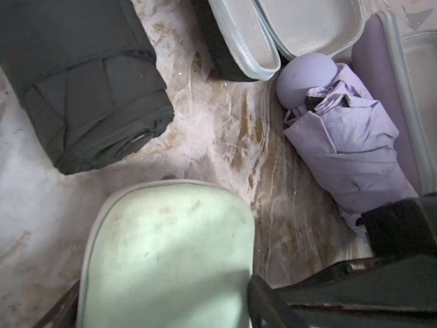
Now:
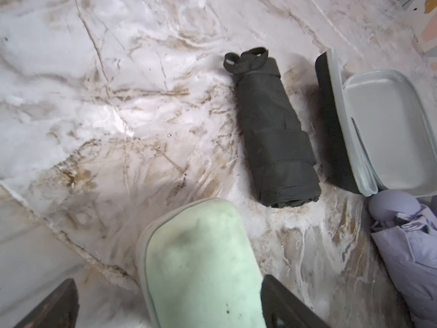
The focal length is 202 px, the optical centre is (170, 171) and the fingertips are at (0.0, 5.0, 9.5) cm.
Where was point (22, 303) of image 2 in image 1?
out of view
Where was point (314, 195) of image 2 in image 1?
[150, 121]
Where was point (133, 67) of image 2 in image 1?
out of view
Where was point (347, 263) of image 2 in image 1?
[257, 187]
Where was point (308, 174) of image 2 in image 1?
[122, 84]
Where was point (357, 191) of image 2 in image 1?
[246, 77]
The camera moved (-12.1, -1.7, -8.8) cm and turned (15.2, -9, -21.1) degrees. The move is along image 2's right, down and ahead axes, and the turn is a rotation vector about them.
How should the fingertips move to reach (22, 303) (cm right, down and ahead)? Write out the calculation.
Same point in image 1: out of view, so can't triangulate
Depth ~ 12.2 cm
Right of the camera ~ -9.0 cm
Down from the camera ~ 7.4 cm
Offset = (right, down, depth) - fingertips = (-9.0, 7.4, 12.2) - (0.0, 5.0, 9.5) = (-9.0, 2.4, 2.7) cm
If I closed now, would that point be between the fingertips? no
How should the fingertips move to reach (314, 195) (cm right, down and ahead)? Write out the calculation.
Same point in image 1: (150, 121)
Lens distortion: small
Corrected for the turn = (150, 121) rotated by (-15.2, 9, 21.1) degrees = (191, 176)
Shift in x = 191 - 314 = -123 px
Pixels from centre = 191 - 170 = 21 px
Depth = (focal length * move right - pixels from centre * move ahead) / shift = (202 * (-12.1) - 21 * (-8.8)) / (-123) = (-2444.2 - (-184.8)) / (-123) = -2259.4 / (-123) = 18.4 cm
Right of the camera ~ 13.1 cm
Down from the camera ~ 2.0 cm
Offset = (right, down, depth) - fingertips = (13.1, 2.0, 18.4) - (0.0, 5.0, 9.5) = (13.1, -3.0, 8.9) cm
If I closed now, would that point be between the fingertips? no
